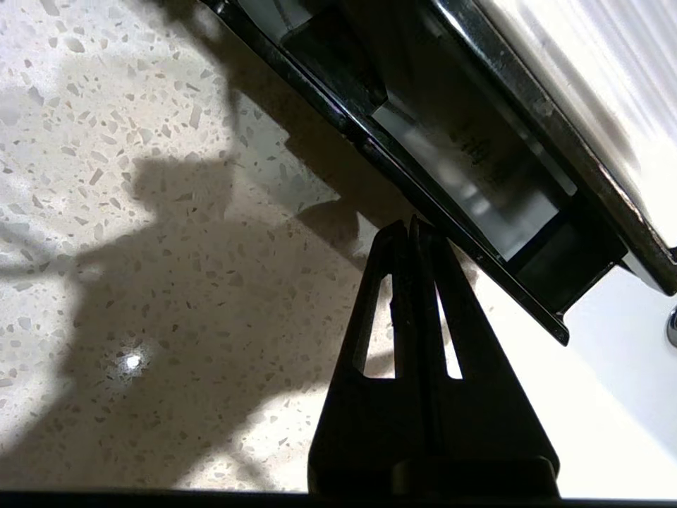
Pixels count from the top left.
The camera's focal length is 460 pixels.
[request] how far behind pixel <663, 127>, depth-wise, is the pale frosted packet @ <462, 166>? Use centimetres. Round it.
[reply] I'd say 3cm.
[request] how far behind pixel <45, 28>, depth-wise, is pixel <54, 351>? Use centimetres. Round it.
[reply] I'd say 3cm.
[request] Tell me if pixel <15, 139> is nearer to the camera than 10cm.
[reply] no
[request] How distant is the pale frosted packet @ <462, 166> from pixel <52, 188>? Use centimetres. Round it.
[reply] ~13cm
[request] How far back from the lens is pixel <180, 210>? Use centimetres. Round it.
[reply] It's about 17cm away.
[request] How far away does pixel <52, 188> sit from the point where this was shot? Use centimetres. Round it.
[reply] It's roughly 16cm from the lens.
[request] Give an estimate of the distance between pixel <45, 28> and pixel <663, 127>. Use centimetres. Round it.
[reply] They're about 17cm apart.
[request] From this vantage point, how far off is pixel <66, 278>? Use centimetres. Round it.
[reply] The depth is 17cm.
